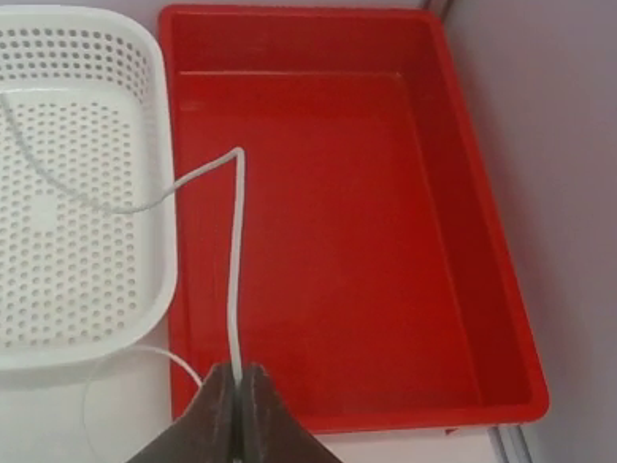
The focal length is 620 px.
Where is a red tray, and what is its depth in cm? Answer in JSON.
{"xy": [381, 306], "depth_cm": 58.0}
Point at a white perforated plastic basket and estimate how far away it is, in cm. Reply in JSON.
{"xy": [0, 271], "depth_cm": 56.1}
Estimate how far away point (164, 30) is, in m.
0.612
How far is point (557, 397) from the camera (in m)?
0.546
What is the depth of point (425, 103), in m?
0.653
